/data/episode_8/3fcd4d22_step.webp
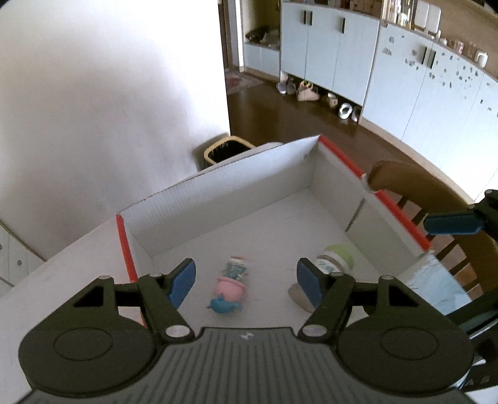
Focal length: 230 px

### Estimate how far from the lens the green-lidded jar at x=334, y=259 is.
255 mm

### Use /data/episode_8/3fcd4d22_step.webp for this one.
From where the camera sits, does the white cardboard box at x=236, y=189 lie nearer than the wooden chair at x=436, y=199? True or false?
true

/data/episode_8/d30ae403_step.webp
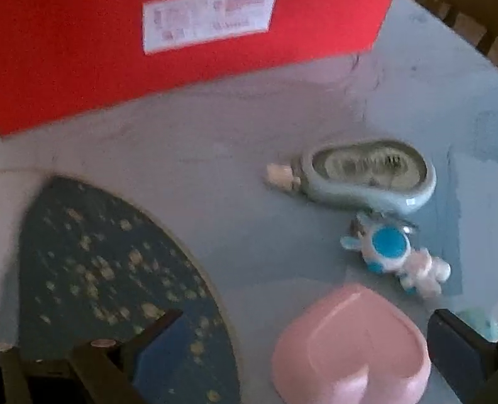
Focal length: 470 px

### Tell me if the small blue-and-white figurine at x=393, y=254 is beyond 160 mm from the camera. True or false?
true

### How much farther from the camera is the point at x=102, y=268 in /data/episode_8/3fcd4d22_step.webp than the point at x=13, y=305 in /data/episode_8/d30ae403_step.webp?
93 mm

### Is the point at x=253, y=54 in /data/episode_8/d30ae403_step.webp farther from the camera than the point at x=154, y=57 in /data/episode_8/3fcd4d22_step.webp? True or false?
false

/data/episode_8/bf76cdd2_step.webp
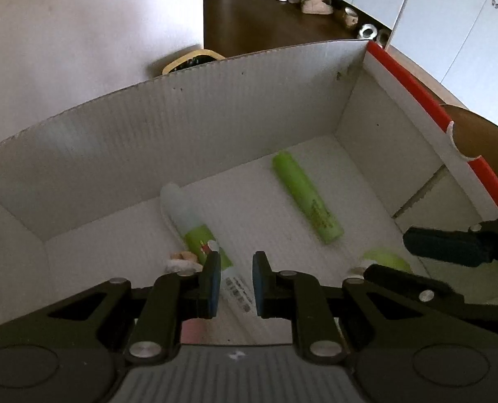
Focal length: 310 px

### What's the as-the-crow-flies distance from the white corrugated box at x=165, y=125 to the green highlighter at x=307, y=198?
119 mm

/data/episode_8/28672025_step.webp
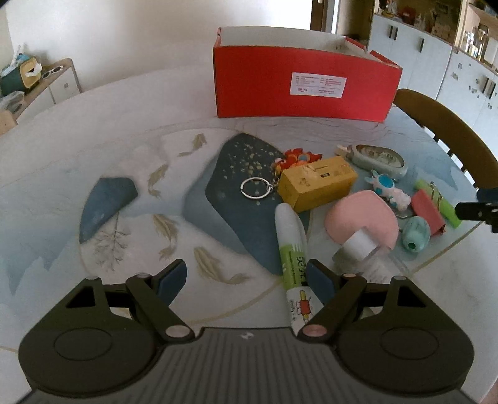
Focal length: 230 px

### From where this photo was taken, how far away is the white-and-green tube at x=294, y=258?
167 mm

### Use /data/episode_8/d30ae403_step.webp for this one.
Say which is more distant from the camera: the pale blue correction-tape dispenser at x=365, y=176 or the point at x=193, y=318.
the pale blue correction-tape dispenser at x=365, y=176

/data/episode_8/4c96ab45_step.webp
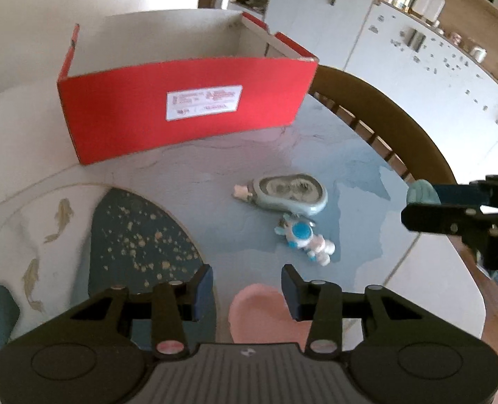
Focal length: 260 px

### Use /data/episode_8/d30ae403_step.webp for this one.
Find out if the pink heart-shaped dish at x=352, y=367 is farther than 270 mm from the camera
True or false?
false

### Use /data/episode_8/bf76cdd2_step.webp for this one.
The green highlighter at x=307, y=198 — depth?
233 mm

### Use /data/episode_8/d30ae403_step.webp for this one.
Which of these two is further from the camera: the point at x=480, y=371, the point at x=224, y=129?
the point at x=224, y=129

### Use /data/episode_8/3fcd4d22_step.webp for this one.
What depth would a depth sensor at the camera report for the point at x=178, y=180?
1269 mm

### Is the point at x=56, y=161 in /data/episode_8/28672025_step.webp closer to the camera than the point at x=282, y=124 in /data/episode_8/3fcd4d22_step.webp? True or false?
true

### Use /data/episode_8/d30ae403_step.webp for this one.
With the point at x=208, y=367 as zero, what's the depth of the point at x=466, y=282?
36 mm

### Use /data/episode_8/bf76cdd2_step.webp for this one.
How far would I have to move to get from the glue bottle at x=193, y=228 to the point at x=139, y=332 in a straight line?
141 mm

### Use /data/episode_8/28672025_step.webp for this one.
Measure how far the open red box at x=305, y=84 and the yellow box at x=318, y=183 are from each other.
169 mm

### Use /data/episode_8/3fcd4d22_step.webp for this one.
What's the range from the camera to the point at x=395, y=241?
235 mm

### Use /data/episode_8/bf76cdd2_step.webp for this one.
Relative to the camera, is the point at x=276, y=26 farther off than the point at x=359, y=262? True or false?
true

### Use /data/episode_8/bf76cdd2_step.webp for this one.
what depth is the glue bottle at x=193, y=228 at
207 mm

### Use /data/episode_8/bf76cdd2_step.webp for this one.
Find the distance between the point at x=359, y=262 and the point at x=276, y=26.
1900 mm

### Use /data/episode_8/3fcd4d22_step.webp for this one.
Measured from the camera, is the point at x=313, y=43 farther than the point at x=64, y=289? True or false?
true

